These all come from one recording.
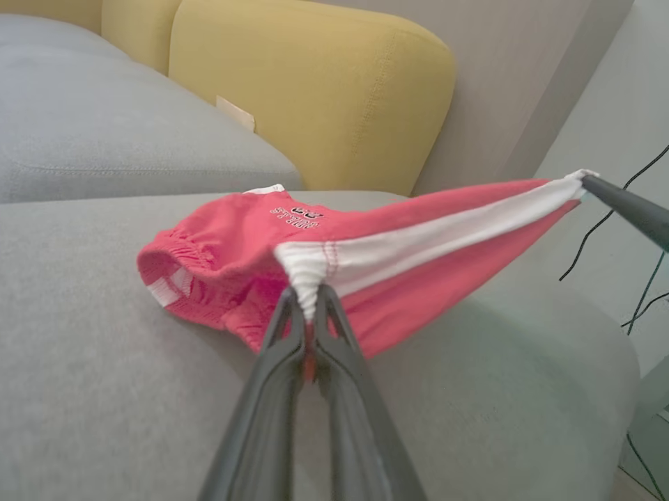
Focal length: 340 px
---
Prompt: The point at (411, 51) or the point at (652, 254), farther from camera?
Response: the point at (652, 254)

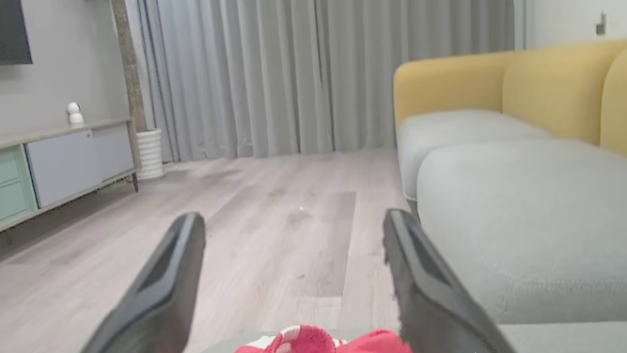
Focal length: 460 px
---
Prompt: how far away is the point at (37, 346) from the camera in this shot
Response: about 124.1 centimetres

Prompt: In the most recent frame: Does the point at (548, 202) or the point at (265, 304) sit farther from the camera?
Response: the point at (265, 304)

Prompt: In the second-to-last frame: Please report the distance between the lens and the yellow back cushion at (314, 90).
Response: about 79.1 centimetres

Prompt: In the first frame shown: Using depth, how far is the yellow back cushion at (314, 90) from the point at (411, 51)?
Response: about 22.0 centimetres

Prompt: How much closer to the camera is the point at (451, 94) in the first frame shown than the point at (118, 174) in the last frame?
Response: 201.1 centimetres

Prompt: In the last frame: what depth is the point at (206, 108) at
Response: about 408.2 centimetres

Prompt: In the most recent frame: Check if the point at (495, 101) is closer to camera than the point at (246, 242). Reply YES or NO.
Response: NO

